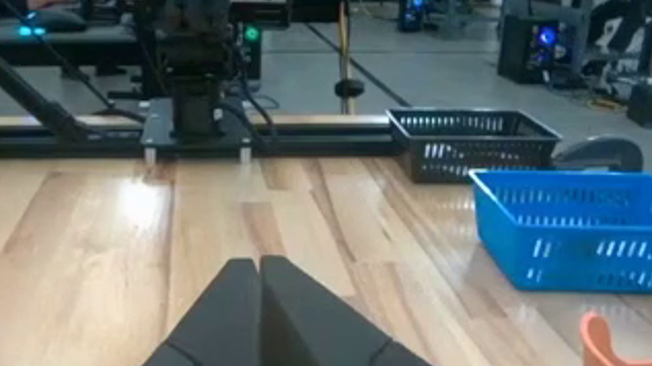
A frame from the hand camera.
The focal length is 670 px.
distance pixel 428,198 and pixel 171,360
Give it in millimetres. About 623 millimetres
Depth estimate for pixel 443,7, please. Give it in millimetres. About 6331 millimetres
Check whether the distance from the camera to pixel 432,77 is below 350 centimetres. No
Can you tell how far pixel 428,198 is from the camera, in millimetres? About 680 millimetres
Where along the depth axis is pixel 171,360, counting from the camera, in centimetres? About 6.7 centimetres
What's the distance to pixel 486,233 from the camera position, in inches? About 22.4 inches
